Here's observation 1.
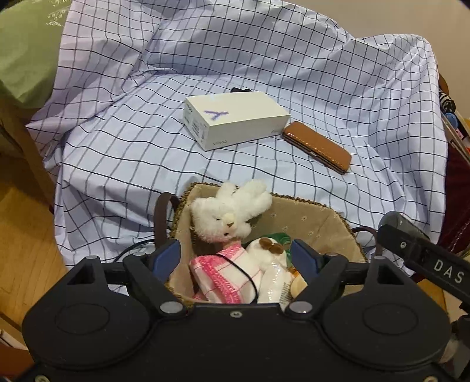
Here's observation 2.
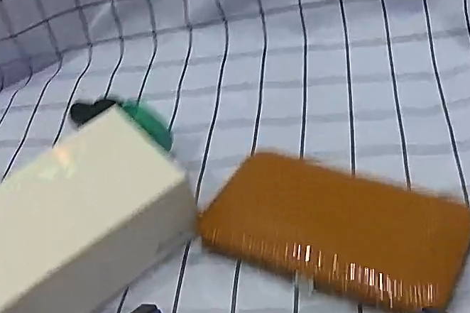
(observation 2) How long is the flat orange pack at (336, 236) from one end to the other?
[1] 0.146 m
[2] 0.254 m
[1] 0.146 m
